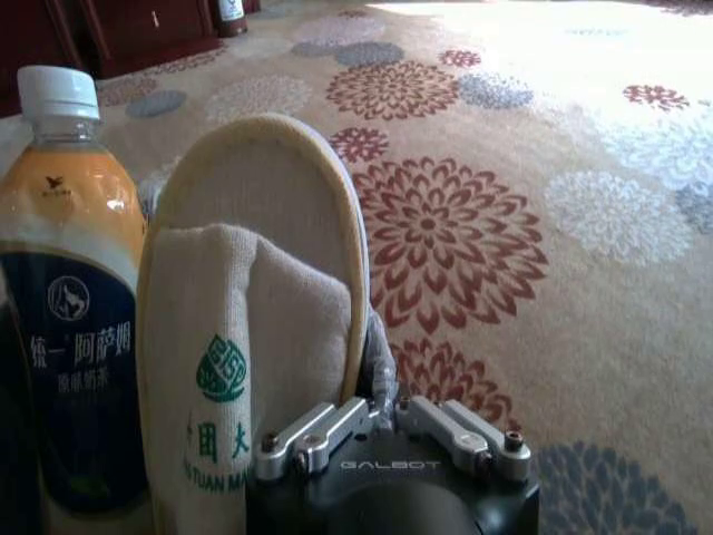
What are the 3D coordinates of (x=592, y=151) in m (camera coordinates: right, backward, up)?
(0.726, -1.136, 0.290)

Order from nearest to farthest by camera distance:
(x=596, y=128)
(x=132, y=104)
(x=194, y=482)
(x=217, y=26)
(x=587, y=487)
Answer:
(x=194, y=482), (x=587, y=487), (x=596, y=128), (x=132, y=104), (x=217, y=26)

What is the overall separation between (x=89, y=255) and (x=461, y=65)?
5.854 ft

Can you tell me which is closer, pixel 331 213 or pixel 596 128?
pixel 331 213

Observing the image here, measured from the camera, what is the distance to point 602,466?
1.787 ft

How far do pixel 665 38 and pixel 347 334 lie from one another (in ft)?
7.927

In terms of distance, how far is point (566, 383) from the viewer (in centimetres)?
63.3

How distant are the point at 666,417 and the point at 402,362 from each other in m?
0.433

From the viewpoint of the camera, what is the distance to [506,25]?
209.7cm

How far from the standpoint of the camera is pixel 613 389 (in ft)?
2.045

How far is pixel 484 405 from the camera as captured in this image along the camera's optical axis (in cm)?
61.4

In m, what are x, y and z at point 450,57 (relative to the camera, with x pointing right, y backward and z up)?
(0.433, -1.753, 0.786)

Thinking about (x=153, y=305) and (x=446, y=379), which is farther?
(x=446, y=379)

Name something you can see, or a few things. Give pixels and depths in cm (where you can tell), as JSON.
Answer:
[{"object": "slipper", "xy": [263, 323], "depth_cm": 13.9}, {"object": "bottle", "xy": [69, 302]}]

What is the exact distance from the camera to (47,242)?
0.515 ft

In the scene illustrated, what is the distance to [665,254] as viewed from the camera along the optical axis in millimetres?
830

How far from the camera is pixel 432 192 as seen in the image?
3.371ft

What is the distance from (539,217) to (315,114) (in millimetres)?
860
